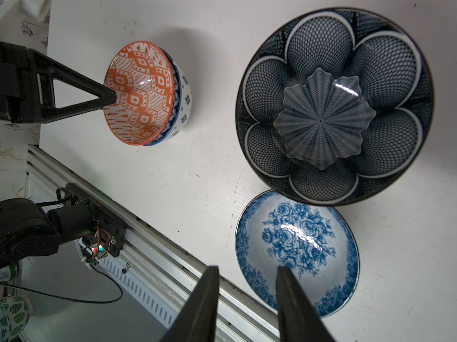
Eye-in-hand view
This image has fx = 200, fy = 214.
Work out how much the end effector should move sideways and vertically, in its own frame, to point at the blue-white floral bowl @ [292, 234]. right by 57 mm, then down by 86 mm
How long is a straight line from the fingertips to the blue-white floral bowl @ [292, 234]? approximately 153 mm
